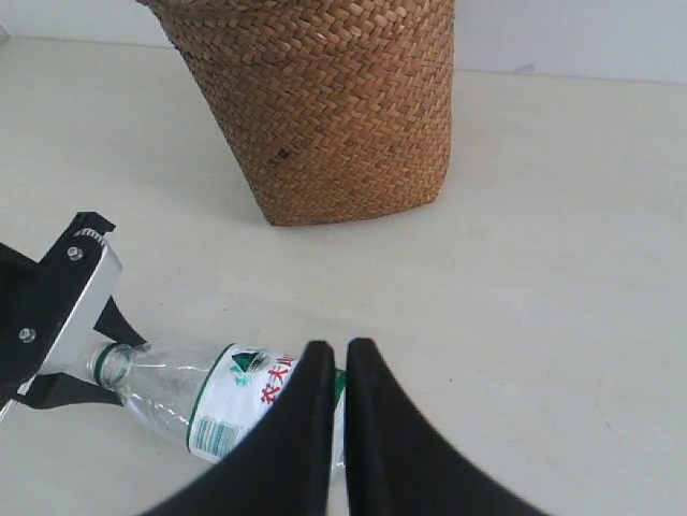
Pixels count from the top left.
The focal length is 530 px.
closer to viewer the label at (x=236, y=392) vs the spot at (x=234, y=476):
spot at (x=234, y=476)
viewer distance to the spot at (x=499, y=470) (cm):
33.3
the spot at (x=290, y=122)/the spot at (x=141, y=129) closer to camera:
spot at (x=290, y=122)
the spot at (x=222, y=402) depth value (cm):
33.4
